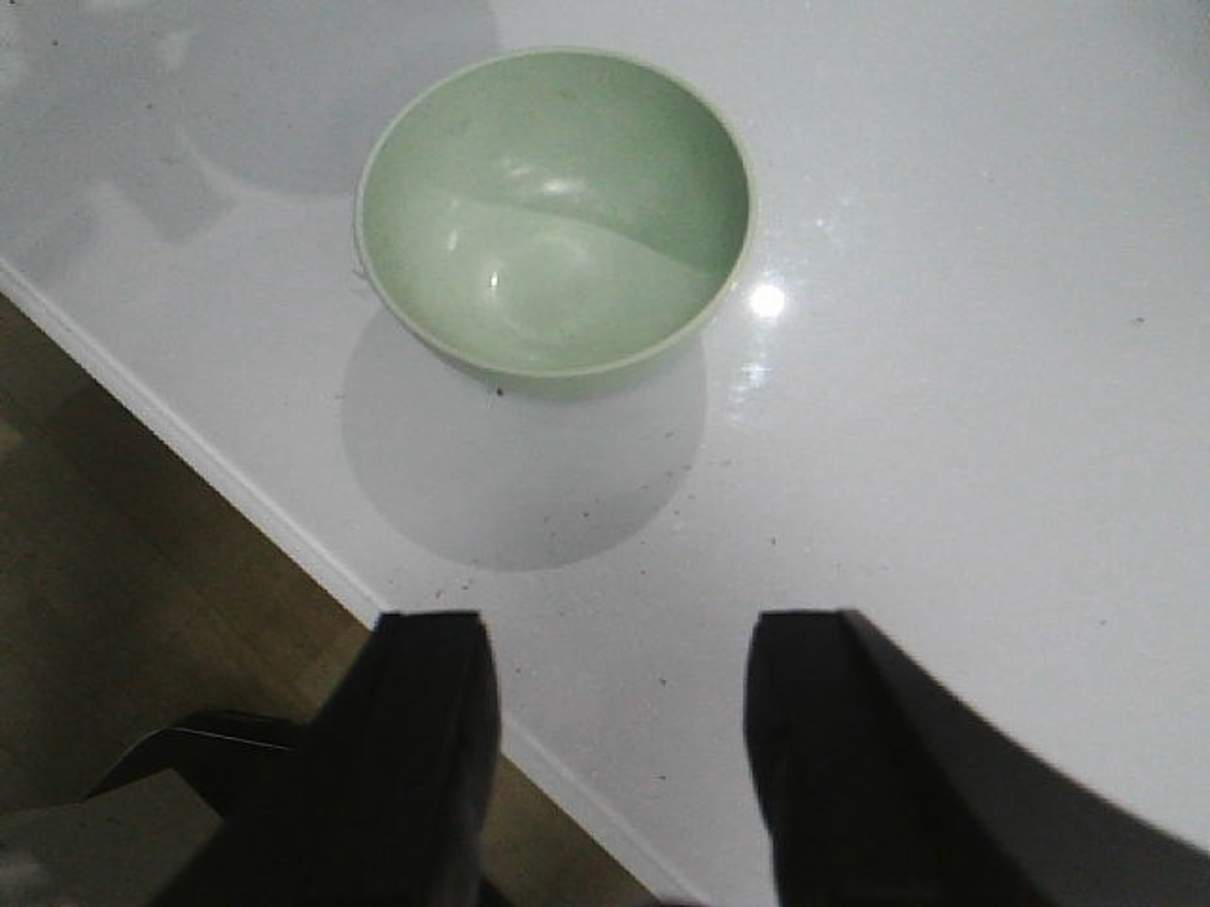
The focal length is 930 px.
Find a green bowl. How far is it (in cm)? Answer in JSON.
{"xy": [553, 203], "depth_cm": 36.0}
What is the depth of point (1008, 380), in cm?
35.4
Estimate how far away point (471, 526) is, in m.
0.331
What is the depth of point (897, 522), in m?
0.331
